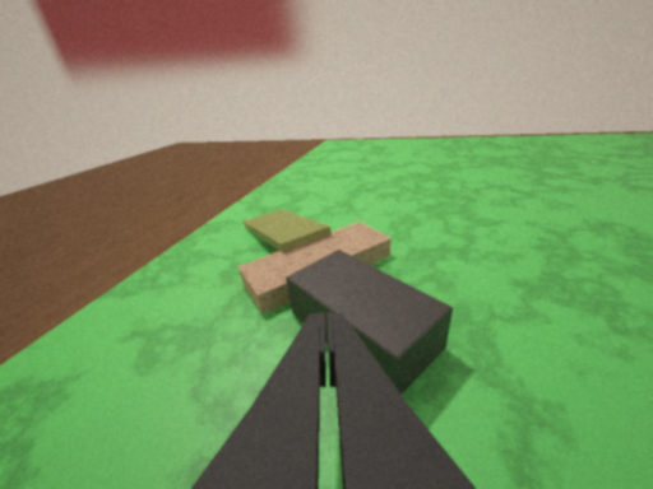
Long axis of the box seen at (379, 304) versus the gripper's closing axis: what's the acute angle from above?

~51 degrees

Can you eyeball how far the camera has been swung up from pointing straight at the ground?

~60 degrees

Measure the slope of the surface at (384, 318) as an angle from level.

~0 degrees

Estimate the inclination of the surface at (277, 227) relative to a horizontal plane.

~10 degrees

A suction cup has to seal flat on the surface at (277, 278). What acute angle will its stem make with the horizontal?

~89 degrees

